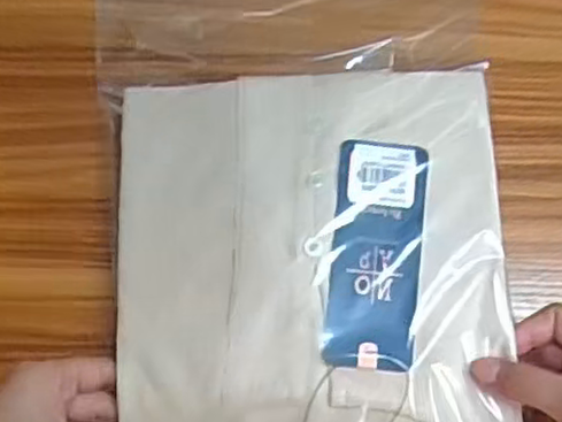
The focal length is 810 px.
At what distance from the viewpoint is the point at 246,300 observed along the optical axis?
0.42 meters

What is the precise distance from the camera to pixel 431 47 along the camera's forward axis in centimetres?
48.0

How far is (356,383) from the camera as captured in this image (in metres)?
0.41

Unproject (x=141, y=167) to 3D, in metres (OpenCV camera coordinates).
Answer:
(-0.076, -0.023, 0.445)

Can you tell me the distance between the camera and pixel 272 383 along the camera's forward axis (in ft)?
1.34

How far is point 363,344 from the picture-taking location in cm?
40.6

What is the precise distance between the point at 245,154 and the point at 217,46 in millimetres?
86

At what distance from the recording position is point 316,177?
1.416 feet

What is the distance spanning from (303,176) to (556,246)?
160mm

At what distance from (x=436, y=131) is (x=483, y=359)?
124mm

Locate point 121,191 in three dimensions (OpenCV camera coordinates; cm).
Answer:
(-8.7, -1.0, 44.4)

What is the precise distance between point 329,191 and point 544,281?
142mm

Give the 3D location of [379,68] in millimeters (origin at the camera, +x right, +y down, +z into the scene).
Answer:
(57, -82, 468)

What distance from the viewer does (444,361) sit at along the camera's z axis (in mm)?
404

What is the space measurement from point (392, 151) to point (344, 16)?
0.370 ft

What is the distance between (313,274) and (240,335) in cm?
4.9

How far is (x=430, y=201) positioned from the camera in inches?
16.76

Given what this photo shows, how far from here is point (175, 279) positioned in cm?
42.6
